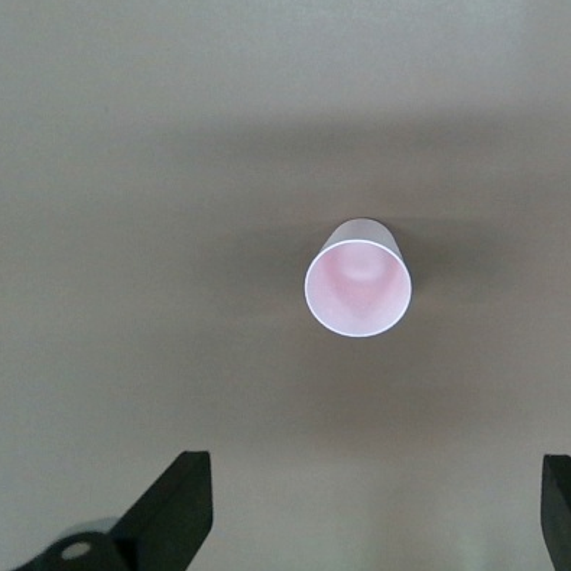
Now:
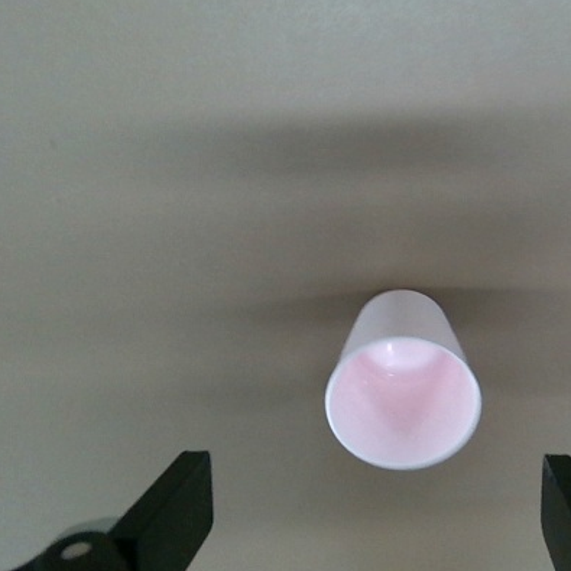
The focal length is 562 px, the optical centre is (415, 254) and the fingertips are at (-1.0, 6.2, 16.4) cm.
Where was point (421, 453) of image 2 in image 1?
[372, 328]
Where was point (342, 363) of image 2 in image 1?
[317, 262]
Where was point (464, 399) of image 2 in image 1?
[403, 291]
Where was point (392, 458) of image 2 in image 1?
[351, 331]
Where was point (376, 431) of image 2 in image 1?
[341, 314]
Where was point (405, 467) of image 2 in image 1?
[361, 336]
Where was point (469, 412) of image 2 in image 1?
[406, 299]
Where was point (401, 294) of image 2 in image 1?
[361, 221]
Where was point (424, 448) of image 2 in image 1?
[374, 325]
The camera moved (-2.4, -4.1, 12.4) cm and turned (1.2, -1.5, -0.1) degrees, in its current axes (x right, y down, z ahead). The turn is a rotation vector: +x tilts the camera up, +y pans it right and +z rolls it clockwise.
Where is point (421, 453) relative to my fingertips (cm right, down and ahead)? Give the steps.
Same point in image 1: (372, 328)
Lens distortion: small
Without the rotation = (372, 328) rotated by (-1.2, 1.5, 0.1) degrees = (387, 340)
Shift in y = 340 - 453 = -113 px
Pixels from centre = 340 - 254 = 86 px
Depth = (focal length · move down - pixels from centre · move ahead) / shift = (562 · (-4.1) - 86 · 12.4) / (-113) = (-2304.2 - 1066.4) / (-113) = -3370.6 / (-113) = 29.8 cm
Right of the camera = (x - centre x) · depth / focal length = (421 - 415) · 29.8 / 562 = 0.3 cm
Down from the camera = (y - centre y) · depth / focal length = (453 - 254) · 29.8 / 562 = 10.6 cm
Offset = (right, down, depth) - fingertips = (0.3, 10.6, 29.8) - (-1.0, 6.2, 16.4) = (1.3, 4.4, 13.4) cm
Between the fingers? no
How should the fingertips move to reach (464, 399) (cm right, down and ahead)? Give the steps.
Same point in image 1: (403, 291)
Lens distortion: small
Without the rotation = (403, 291) rotated by (-1.2, 1.5, 0.1) degrees = (418, 303)
Shift in y = 303 - 399 = -96 px
Pixels from centre = 303 - 254 = 49 px
Depth = (focal length · move down - pixels from centre · move ahead) / shift = (562 · (-4.1) - 49 · 12.4) / (-96) = (-2304.2 - 607.6) / (-96) = -2911.8 / (-96) = 30.3 cm
Right of the camera = (x - centre x) · depth / focal length = (464 - 415) · 30.3 / 562 = 2.6 cm
Down from the camera = (y - centre y) · depth / focal length = (399 - 254) · 30.3 / 562 = 7.8 cm
Offset = (right, down, depth) - fingertips = (2.6, 7.8, 30.3) - (-1.0, 6.2, 16.4) = (3.6, 1.6, 13.9) cm
Between the fingers? no
